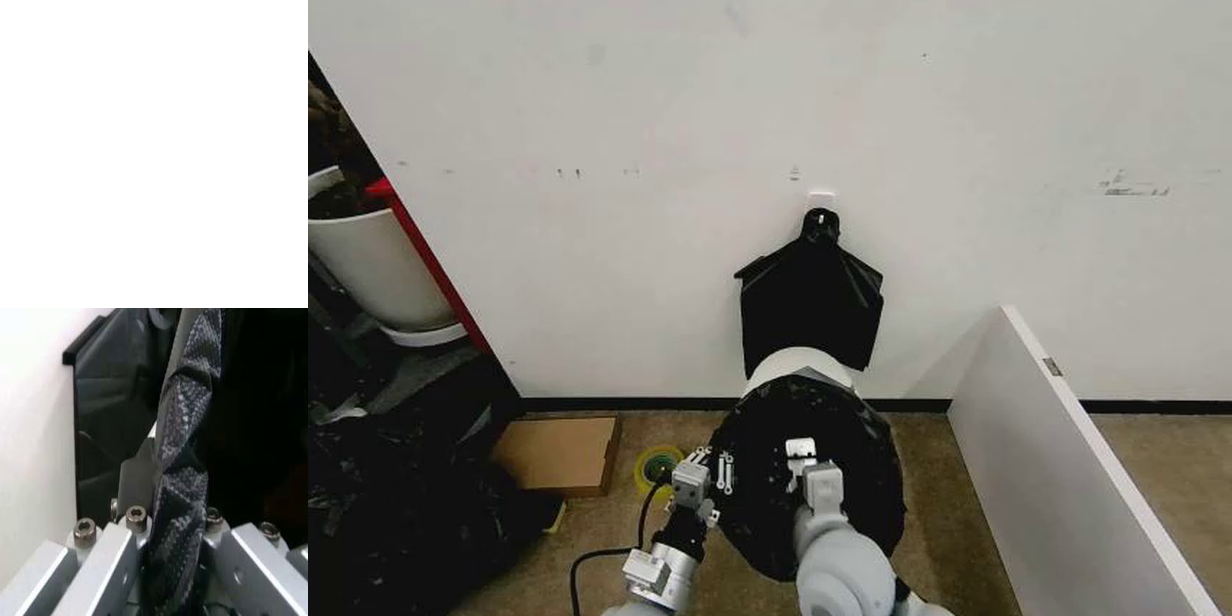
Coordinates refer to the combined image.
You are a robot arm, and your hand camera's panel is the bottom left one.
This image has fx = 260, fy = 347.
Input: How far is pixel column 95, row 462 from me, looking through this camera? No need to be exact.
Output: 41 centimeters from the camera.
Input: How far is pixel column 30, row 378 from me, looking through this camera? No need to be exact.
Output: 40 centimeters from the camera.
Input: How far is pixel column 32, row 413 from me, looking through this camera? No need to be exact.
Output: 41 centimeters from the camera.
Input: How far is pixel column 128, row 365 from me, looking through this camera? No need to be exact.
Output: 41 centimeters from the camera.
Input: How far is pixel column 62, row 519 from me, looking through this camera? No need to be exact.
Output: 47 centimeters from the camera.
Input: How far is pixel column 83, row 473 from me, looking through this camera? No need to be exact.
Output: 41 centimeters from the camera.
